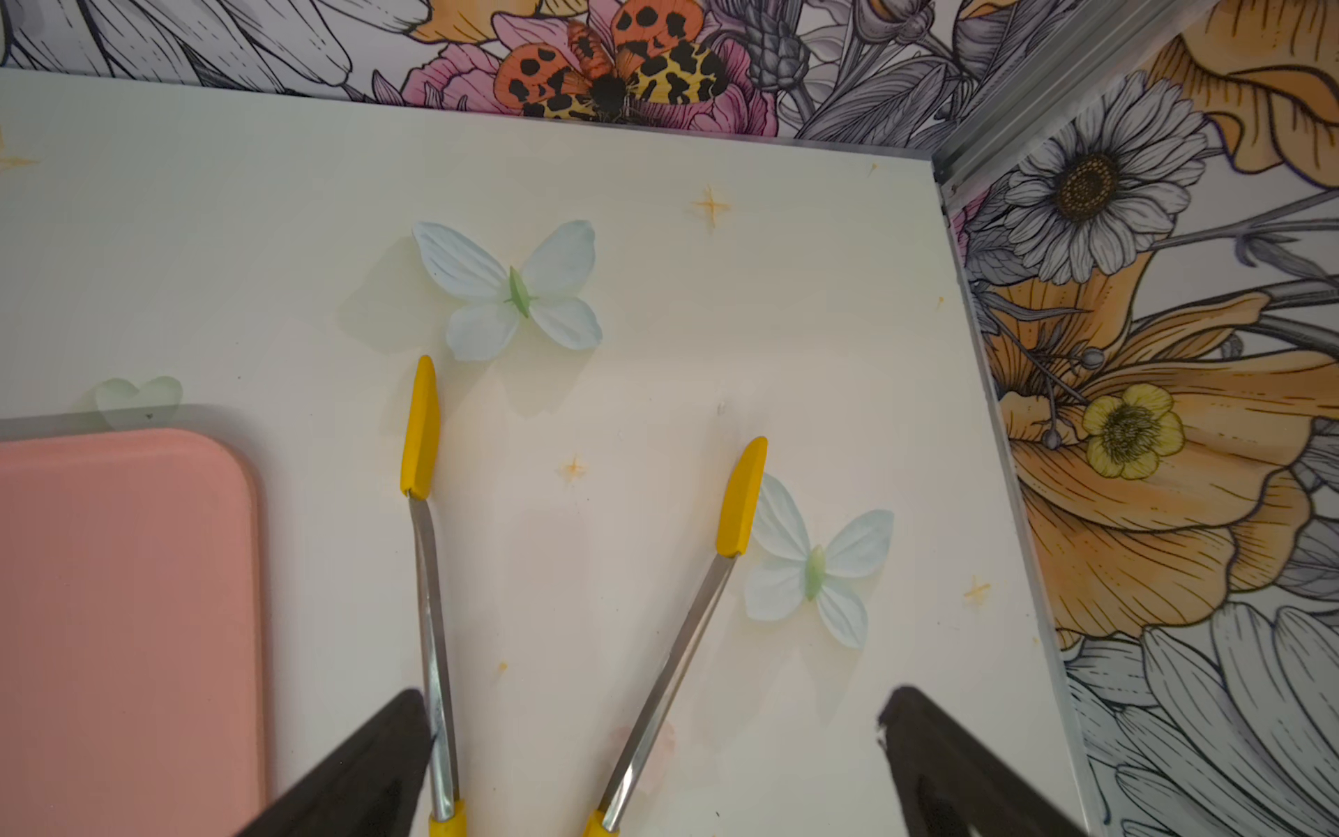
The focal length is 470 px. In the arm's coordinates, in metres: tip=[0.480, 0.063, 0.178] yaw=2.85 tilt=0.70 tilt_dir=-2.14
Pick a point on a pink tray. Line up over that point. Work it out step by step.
Pink tray: pixel (132, 739)
Going straight down, the gripper lands at: (590, 603)
Error right in the image ≈ -0.191 m
Error up in the image ≈ -0.046 m
Image right, in the arm's axes = (cos(yaw), sin(yaw)) = (cos(2.85), sin(2.85)) = (-0.958, 0.287)
Image up, in the arm's axes = (-sin(yaw), cos(yaw)) = (-0.287, -0.958)
Move = error right × image right + error up × image up = -0.191 × (-0.958, 0.287) + (-0.046) × (-0.287, -0.958) = (0.196, -0.011) m
New position = tip + move = (0.480, 0.063) + (0.196, -0.011) = (0.676, 0.052) m
Length of the move = √(0.196² + (-0.011)²) = 0.196 m
Lined up before moving (within 0.02 m)? 0.196 ≥ 0.02, so no
